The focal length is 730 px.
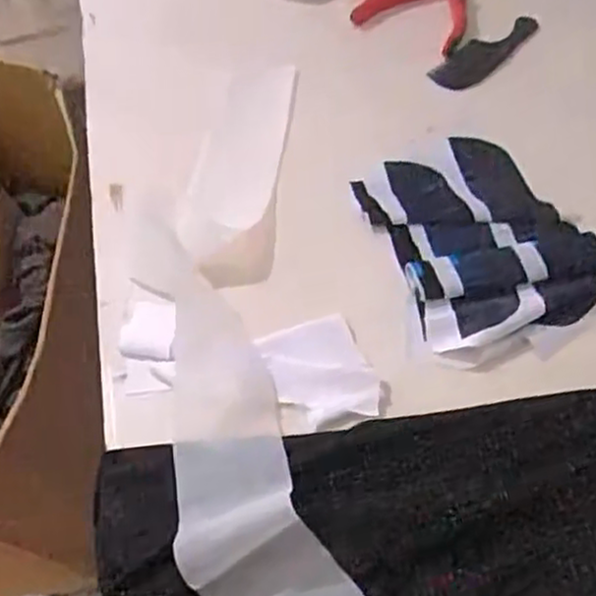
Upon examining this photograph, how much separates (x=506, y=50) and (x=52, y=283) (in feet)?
1.874

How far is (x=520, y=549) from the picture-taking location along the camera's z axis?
16.30 inches

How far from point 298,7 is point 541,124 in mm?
285

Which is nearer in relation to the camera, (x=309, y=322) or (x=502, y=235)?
(x=309, y=322)

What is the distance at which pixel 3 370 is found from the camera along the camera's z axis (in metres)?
0.946

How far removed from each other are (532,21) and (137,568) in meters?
0.661

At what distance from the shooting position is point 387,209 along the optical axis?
22.07 inches

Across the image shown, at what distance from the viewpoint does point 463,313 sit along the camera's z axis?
1.669ft

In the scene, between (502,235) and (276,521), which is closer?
(276,521)

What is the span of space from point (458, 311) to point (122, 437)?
9.44 inches

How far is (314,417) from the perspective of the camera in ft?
1.518

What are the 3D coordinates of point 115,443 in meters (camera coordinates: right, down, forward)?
(-0.111, 0.088, 0.452)

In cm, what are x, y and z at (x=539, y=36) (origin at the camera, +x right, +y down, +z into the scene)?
(24.7, -26.7, 73.9)

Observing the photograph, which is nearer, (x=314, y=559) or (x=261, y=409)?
(x=314, y=559)

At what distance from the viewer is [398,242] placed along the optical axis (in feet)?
1.808

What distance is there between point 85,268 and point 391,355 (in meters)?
0.491

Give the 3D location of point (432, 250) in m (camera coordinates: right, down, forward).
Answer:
(0.100, -0.036, 0.546)

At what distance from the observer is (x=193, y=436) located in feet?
1.484

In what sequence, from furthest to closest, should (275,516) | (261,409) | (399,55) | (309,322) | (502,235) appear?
(399,55)
(502,235)
(309,322)
(261,409)
(275,516)

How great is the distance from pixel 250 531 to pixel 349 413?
10.6 cm

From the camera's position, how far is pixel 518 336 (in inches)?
19.59

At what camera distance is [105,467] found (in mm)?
445

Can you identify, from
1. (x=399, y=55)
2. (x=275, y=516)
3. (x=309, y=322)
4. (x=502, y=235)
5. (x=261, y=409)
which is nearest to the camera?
(x=275, y=516)
